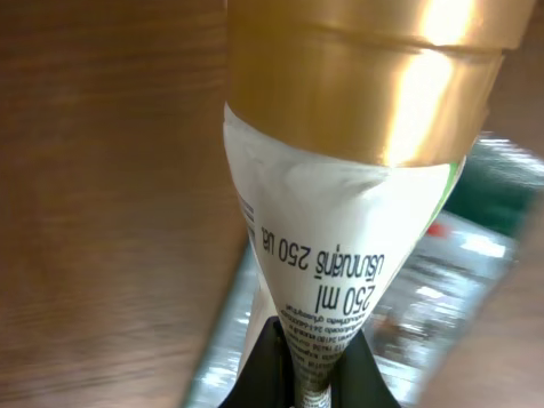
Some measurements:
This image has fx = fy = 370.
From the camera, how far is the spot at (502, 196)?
The depth is 19.4 centimeters.

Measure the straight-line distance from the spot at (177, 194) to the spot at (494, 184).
Roughly 17.2 centimeters.

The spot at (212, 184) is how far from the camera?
Approximately 20.2 centimeters.

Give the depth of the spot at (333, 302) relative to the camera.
Around 7.3 centimeters.

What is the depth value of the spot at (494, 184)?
19.2 centimeters.

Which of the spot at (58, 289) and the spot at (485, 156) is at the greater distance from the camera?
That's the spot at (58, 289).

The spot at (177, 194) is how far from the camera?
The depth is 20.4 centimeters.

